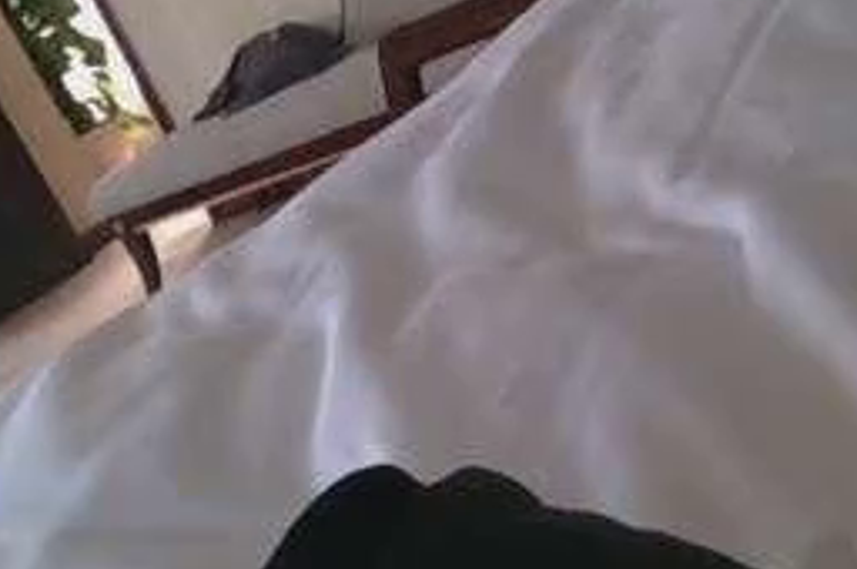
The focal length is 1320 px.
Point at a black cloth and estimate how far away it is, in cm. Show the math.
Position in the image: (286, 55)
Edge pixels: (212, 91), (330, 34)
Size in pixels = √((330 − 212)² + (91 − 34)²) = 131 px
Real size ≈ 41.9 cm
Depth = focal length × real size / size in pixels = 1320 × 41.9 / 131 = 422.2 cm
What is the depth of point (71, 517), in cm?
42.5
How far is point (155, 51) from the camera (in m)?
4.50
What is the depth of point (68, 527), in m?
0.42
